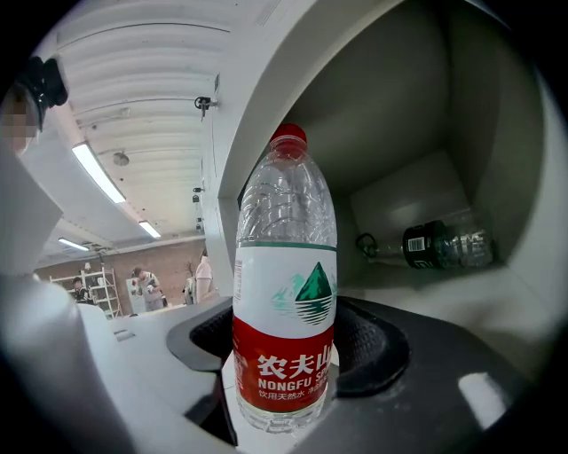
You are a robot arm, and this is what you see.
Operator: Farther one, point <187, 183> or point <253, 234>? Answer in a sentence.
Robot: It's point <187, 183>.
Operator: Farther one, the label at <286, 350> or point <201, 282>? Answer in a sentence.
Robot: It's point <201, 282>.
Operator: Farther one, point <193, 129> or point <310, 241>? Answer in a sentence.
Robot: It's point <193, 129>.
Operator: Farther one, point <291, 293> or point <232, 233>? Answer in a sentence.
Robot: It's point <232, 233>.
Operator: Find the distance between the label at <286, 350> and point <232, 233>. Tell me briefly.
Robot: About 0.142 m.
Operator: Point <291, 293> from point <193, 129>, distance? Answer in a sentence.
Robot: It comes to 1.848 m.
